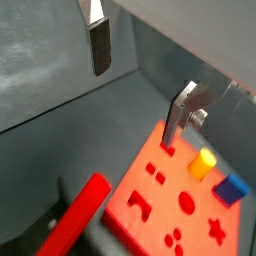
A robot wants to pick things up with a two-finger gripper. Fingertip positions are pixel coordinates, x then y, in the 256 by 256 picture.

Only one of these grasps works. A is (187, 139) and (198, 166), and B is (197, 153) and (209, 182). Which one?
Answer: B

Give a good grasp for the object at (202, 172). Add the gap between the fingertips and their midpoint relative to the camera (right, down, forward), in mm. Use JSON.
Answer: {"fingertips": [[185, 152], [214, 179]], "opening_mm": 75, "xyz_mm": [166, 63, 346]}

